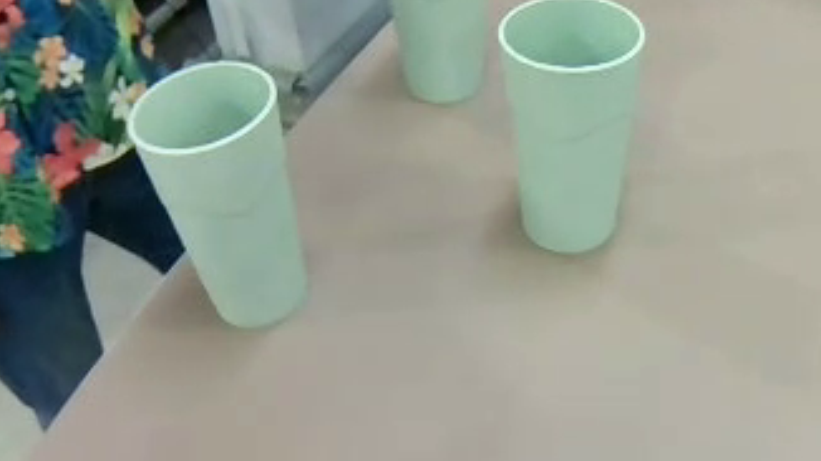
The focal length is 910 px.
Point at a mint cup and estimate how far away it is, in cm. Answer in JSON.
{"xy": [560, 202], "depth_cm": 59.4}
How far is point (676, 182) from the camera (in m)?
0.685
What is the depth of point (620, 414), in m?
0.547
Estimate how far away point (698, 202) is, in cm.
66.7
